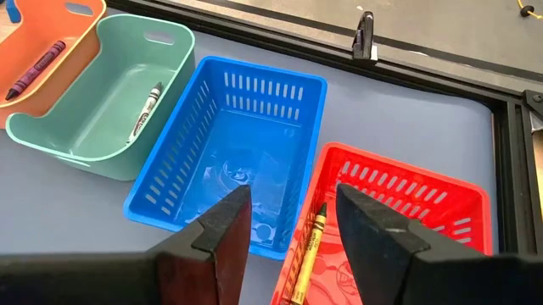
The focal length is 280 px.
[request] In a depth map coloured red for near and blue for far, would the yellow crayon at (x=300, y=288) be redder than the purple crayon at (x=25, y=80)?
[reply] yes
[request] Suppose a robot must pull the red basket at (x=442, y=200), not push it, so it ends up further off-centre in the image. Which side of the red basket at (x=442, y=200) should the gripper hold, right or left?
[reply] right
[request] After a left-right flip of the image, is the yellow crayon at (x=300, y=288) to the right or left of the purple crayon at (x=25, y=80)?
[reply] left
